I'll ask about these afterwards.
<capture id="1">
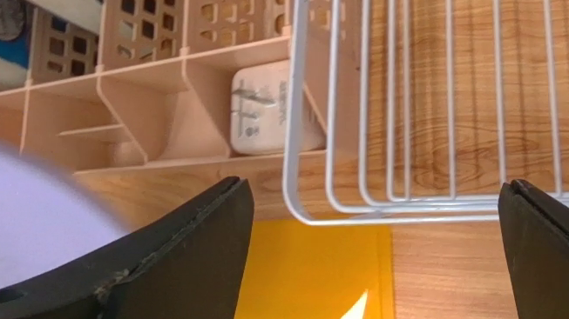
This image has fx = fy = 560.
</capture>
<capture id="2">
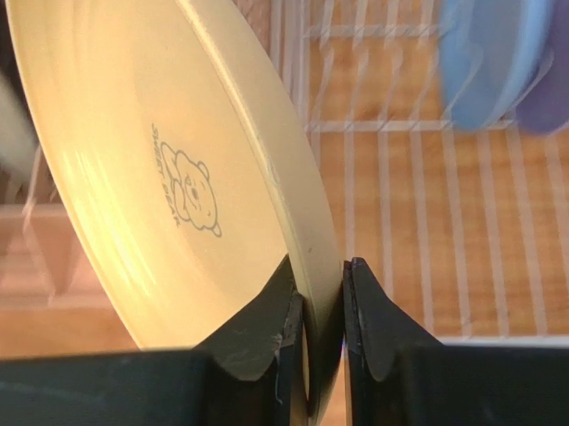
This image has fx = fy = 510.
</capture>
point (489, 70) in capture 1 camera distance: 0.34 m
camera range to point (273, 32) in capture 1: 0.44 m
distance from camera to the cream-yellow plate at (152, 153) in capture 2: 0.21 m
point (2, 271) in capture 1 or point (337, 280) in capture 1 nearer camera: point (2, 271) in capture 1
